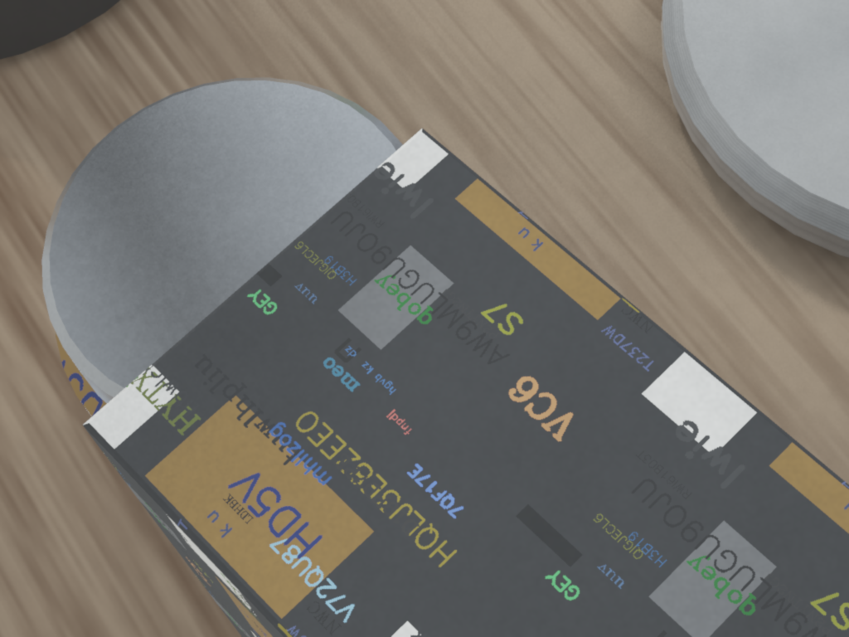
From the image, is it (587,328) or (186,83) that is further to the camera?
(186,83)

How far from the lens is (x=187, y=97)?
0.315m

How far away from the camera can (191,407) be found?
0.216 meters

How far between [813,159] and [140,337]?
181 millimetres

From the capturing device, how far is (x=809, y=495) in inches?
7.96

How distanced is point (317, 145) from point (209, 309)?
3.8 centimetres

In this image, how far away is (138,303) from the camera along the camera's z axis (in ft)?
0.973

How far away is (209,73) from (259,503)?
25.7cm

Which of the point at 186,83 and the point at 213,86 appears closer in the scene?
the point at 213,86

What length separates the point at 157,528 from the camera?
39.1cm

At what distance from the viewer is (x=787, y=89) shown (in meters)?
0.405

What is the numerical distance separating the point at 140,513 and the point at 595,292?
0.204 metres

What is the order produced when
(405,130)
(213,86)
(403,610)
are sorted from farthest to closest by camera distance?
(405,130) > (213,86) > (403,610)

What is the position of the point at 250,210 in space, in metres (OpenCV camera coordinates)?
(-0.032, -0.020, 0.303)

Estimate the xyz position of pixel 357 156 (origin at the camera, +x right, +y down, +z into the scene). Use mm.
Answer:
(-12, -30, 306)

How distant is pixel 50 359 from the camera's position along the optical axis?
413 millimetres

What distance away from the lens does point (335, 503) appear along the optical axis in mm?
208

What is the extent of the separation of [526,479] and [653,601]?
22mm

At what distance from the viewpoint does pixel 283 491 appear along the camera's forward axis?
20.9 cm

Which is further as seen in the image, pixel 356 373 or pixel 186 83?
pixel 186 83

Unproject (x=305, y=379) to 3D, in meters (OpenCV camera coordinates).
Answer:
(-0.016, 0.008, 0.216)

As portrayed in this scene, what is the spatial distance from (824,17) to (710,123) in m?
0.041

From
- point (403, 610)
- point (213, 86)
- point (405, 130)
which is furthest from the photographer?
point (405, 130)
